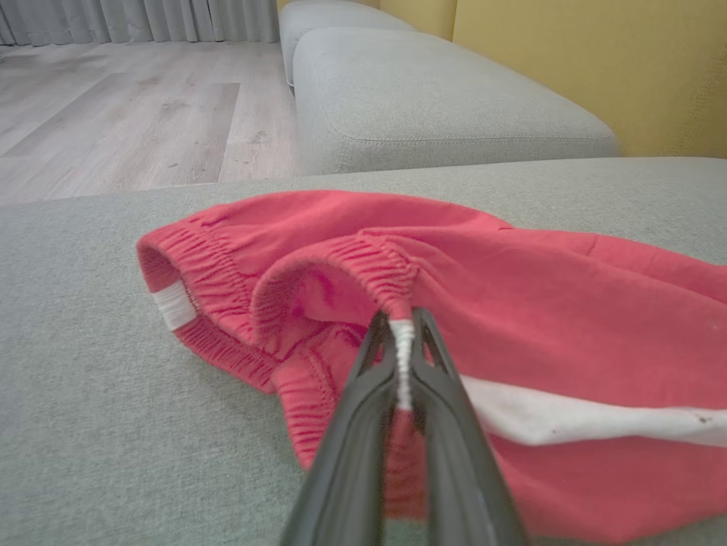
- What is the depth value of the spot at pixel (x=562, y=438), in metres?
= 0.113
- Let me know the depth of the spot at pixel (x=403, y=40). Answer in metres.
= 1.134
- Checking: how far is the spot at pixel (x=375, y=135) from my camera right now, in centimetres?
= 57.5
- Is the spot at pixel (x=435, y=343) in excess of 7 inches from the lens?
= nope
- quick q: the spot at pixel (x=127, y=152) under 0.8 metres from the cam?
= nope
